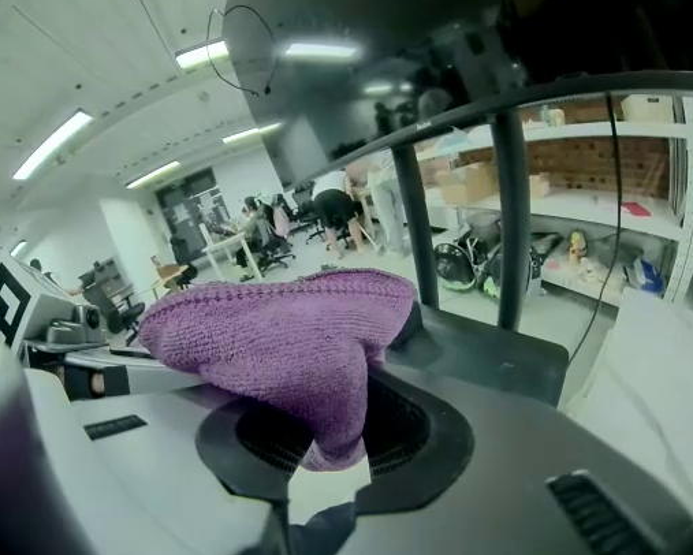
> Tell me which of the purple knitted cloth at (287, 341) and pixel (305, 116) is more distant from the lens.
Pixel (305, 116)
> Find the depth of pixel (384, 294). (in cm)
10.1 centimeters
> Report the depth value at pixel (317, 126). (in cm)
36.6 centimeters
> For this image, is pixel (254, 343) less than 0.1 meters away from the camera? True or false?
True
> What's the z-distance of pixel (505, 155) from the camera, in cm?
24.0 centimeters
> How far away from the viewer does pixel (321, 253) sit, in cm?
335.3 centimeters
